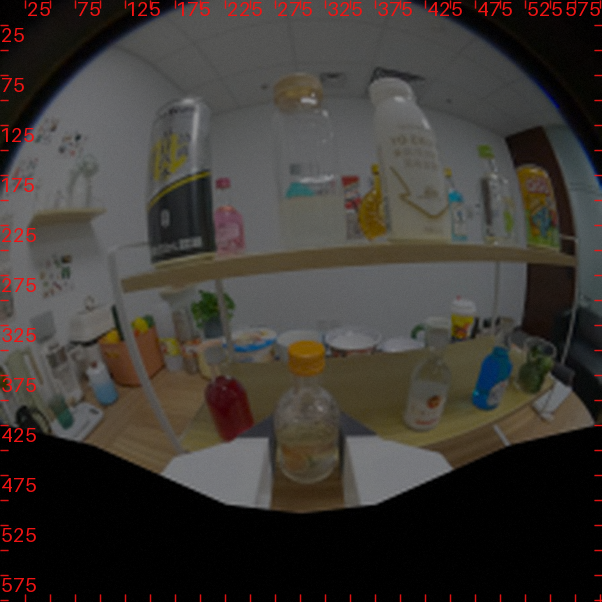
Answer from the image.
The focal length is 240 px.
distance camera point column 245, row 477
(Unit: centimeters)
approx. 6.2 cm
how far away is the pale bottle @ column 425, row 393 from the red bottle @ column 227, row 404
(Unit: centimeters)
approx. 16.7 cm
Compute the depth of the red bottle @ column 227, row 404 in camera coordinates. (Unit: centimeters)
approx. 17.7 cm
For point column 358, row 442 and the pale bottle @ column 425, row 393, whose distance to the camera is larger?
the pale bottle @ column 425, row 393
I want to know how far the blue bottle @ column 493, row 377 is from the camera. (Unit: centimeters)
approx. 16.3 cm
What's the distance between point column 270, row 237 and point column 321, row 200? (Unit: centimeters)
approx. 188.4 cm
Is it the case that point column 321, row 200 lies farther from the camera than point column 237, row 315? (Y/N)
N
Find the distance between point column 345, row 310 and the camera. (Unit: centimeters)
approx. 204.9 cm
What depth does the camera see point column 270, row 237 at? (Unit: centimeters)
approx. 193.3 cm
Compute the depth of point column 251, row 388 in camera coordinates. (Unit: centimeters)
approx. 29.1 cm
